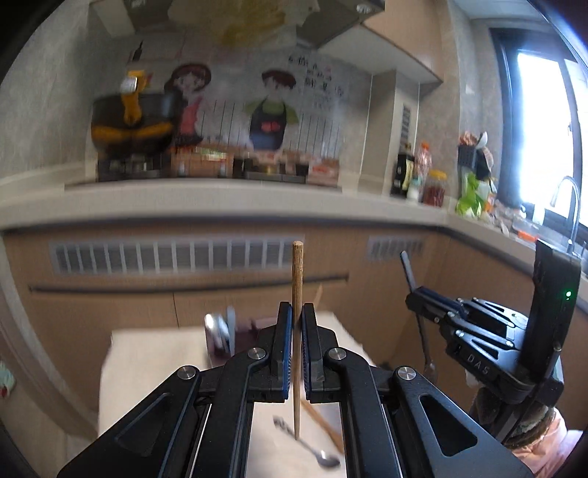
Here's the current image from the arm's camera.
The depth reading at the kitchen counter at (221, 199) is 37.5 centimeters.
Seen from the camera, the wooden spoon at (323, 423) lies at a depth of 29.4 centimeters.
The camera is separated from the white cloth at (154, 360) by 34.9 centimeters.
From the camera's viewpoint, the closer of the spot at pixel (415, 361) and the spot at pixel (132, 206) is the spot at pixel (132, 206).
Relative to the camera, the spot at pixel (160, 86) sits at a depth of 62.1 centimeters.
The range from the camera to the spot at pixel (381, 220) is 57.8 centimeters.
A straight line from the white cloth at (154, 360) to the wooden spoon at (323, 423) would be 34.0 centimeters long.
